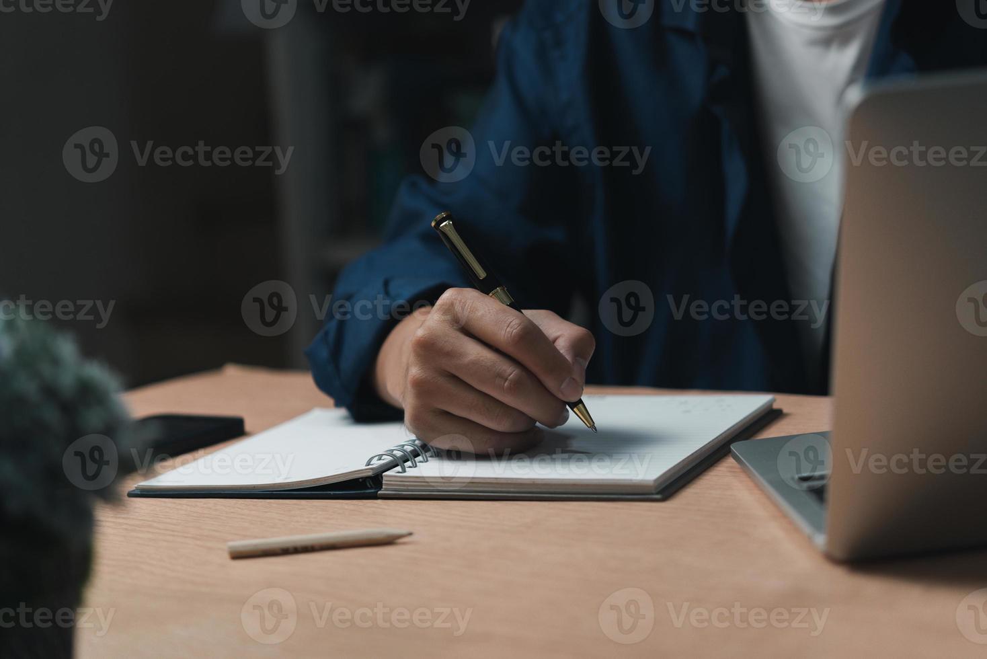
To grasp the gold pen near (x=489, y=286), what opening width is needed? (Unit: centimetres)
1.1 cm

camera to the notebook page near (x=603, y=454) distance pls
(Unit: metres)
0.655 m

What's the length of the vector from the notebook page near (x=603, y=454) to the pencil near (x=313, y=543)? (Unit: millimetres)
161 mm

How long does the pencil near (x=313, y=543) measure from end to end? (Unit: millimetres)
79 mm

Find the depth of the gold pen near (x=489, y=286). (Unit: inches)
28.3 in

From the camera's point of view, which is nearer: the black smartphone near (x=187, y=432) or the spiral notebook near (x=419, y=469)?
the spiral notebook

